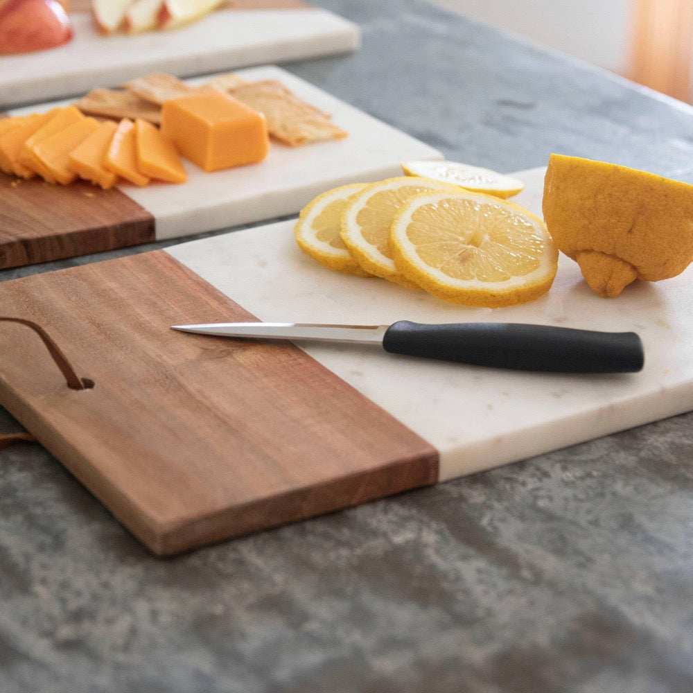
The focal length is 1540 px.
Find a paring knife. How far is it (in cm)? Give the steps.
Pixel: (466, 344)
Opposite edges: (174, 327), (642, 355)
Span in the image = √((642 - 174)² + (355 - 327)²) = 469 px
Real span ≈ 17.5 cm
Depth = focal length × real span / span in the image = 1540 × 17.5 / 469 = 57.5 cm
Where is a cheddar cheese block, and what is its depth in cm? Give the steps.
Pixel: (215, 130)
Opposite edges: (161, 113), (268, 147)
Span in the image = √((268 - 161)² + (147 - 113)²) = 112 px
Real span ≈ 5.3 cm
Depth = focal length × real span / span in the image = 1540 × 5.3 / 112 = 72.9 cm
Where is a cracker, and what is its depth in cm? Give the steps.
Pixel: (288, 113)
Opposite edges: (238, 86), (341, 138)
Span in the image = √((341 - 238)² + (138 - 86)²) = 115 px
Real span ≈ 5.8 cm
Depth = focal length × real span / span in the image = 1540 × 5.8 / 115 = 77.7 cm
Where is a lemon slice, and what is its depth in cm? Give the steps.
Pixel: (473, 249)
Opposite edges: (391, 228), (556, 268)
Span in the image = √((556 - 391)² + (268 - 228)²) = 170 px
Real span ≈ 6.8 cm
Depth = focal length × real span / span in the image = 1540 × 6.8 / 170 = 61.6 cm
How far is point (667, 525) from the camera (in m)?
0.530
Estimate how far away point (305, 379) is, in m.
0.572
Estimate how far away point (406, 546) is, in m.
0.519
